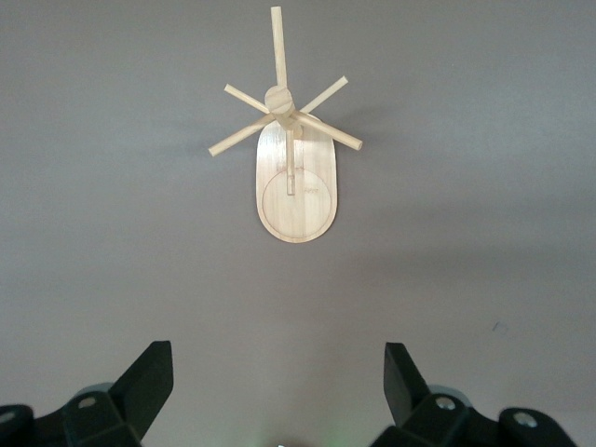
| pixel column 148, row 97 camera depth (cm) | 60.9 |
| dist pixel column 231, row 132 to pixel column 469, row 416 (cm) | 58.0 |
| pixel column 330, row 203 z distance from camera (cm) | 61.4 |
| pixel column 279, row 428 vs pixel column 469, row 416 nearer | pixel column 469, row 416 |
